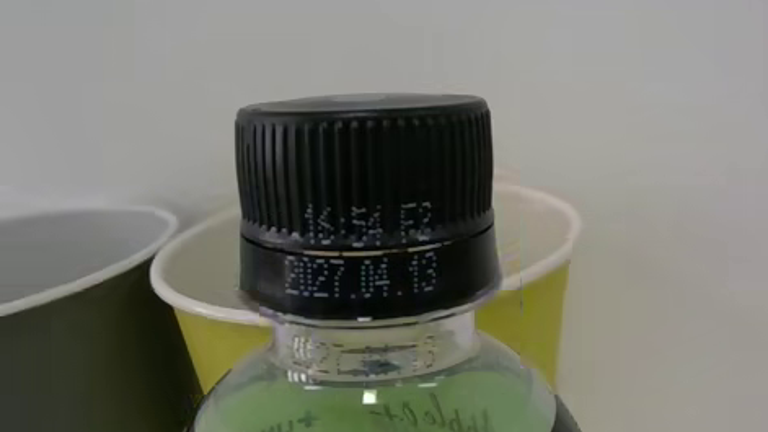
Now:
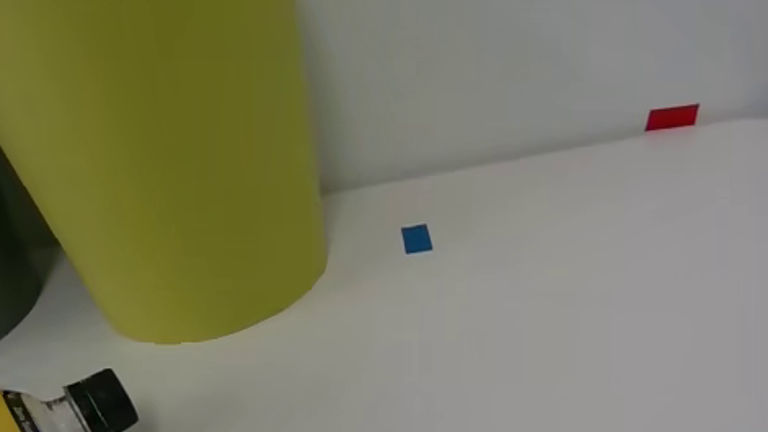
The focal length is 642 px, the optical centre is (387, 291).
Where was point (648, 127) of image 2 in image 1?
out of view
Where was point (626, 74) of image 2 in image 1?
out of view
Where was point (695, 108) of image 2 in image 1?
out of view
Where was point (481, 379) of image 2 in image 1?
out of view
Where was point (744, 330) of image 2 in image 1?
out of view
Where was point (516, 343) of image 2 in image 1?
out of view
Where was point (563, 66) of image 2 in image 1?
out of view
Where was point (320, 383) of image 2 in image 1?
out of view
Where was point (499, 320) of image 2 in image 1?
out of view
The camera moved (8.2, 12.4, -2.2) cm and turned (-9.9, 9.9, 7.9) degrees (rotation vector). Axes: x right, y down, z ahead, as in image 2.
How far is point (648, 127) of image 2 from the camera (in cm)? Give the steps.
Match in image 1: out of view, so can't triangulate
Estimated depth ≈ 54.8 cm
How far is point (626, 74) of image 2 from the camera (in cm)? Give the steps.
Match in image 1: out of view, so can't triangulate
Estimated depth ≈ 51.9 cm
